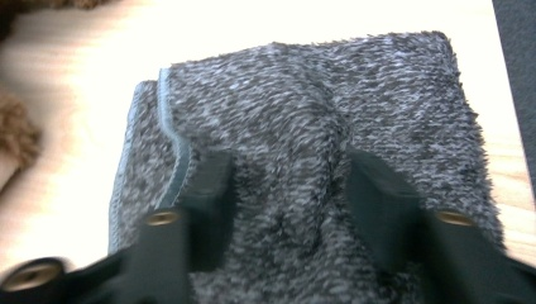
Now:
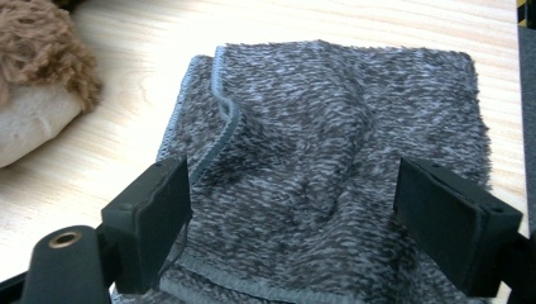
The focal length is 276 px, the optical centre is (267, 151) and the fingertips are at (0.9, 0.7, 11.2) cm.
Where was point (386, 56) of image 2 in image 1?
[351, 49]
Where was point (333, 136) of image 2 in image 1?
[303, 156]
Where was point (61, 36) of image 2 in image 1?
out of view
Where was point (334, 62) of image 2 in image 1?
[293, 67]
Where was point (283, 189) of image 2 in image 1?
[256, 227]
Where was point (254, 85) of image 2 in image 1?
[208, 107]
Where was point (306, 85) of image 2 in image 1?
[265, 99]
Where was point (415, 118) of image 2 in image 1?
[394, 115]
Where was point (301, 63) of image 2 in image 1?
[256, 74]
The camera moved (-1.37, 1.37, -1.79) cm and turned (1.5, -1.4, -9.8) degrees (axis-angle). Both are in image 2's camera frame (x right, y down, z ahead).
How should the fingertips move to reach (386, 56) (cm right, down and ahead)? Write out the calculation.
Same point in image 1: (351, 49)
Lens distortion: small
With the camera's turn undone = (351, 49) rotated by (-1.5, 1.4, 9.8) degrees = (373, 73)
Disparity in y = 73 - 56 = 17 px
Pixels from centre = 73 - 151 = -78 px
Depth = (focal length × move down - pixels from centre × move ahead) / disparity = (276 × 1.37 - (-78) × (-1.79)) / 17 = (378.12 - 139.62) / 17 = 238.5 / 17 = 14.0 cm
Right of the camera = (x - centre x) × depth / focal length = (386 - 267) × 14.0 / 276 = 6.0 cm
Down from the camera = (y - centre y) × depth / focal length = (56 - 151) × 14.0 / 276 = -4.8 cm
From the fingertips = (right, down, depth) - fingertips = (6.0, -4.8, 14.0) - (0.9, 0.7, 11.2) = (5.1, -5.5, 2.8) cm
If I closed now, would that point be between the fingertips? no
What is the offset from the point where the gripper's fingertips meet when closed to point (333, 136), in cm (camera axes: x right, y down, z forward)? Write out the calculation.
Same point in image 1: (303, 156)
Lens distortion: small
With the camera's turn undone = (303, 156) rotated by (-1.5, 1.4, 9.8) degrees = (308, 170)
Disparity in y = 170 - 136 = 34 px
Pixels from centre = 170 - 151 = 19 px
Depth = (focal length × move down - pixels from centre × move ahead) / disparity = (276 × 1.37 - 19 × (-1.79)) / 34 = (378.12 - (-34.01)) / 34 = 412.13 / 34 = 12.1 cm
Right of the camera = (x - centre x) × depth / focal length = (333 - 267) × 12.1 / 276 = 2.9 cm
Down from the camera = (y - centre y) × depth / focal length = (136 - 151) × 12.1 / 276 = -0.7 cm
From the fingertips = (right, down, depth) - fingertips = (2.9, -0.7, 12.1) - (0.9, 0.7, 11.2) = (2.0, -1.4, 0.9) cm
If I closed now, would that point be between the fingertips? maybe
